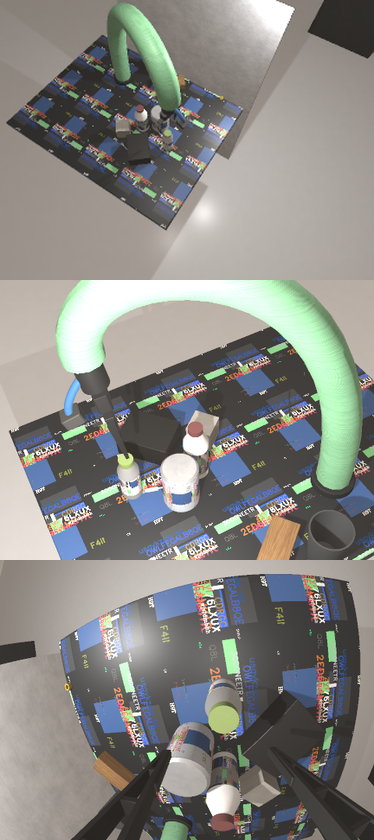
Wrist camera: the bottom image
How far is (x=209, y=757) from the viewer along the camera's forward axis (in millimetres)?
223

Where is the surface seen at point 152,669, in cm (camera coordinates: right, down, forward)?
(-6.0, -5.2, 27.6)

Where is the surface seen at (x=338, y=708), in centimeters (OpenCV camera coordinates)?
(28.9, 1.6, 22.4)

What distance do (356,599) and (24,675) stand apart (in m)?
2.044

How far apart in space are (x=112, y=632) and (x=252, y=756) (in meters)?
0.321

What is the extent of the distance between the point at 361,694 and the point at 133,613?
1.774 meters

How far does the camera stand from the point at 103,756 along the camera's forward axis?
0.345 m

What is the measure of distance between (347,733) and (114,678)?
499 mm

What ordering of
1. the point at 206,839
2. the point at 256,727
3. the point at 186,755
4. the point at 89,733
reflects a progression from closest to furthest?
the point at 186,755
the point at 256,727
the point at 89,733
the point at 206,839

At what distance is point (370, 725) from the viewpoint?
93.1 centimetres

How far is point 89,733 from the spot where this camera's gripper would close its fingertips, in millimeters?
367

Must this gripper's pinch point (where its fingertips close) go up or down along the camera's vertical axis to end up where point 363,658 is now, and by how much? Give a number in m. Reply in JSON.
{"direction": "up", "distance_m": 0.405}

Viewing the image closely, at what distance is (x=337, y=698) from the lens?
0.220 metres

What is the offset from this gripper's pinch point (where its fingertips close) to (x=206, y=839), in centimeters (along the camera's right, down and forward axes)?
(2.9, 44.1, 31.7)

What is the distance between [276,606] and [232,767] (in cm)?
27.4

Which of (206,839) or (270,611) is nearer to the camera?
(270,611)

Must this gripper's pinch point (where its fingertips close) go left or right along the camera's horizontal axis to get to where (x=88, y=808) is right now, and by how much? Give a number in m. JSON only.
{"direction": "left", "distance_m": 0.391}

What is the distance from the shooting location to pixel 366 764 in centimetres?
104.3

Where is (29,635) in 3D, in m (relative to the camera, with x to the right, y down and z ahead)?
(-2.183, -0.847, 1.428)

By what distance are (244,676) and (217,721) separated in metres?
0.124

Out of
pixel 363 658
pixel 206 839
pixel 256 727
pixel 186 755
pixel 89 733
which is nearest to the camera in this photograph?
pixel 186 755

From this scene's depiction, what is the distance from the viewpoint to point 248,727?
0.273 m

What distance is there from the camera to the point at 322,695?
0.745 ft

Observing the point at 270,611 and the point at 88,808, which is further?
the point at 88,808

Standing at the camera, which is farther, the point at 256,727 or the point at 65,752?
the point at 65,752

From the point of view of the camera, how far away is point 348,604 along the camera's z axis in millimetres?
161

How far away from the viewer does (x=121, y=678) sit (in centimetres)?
29.4
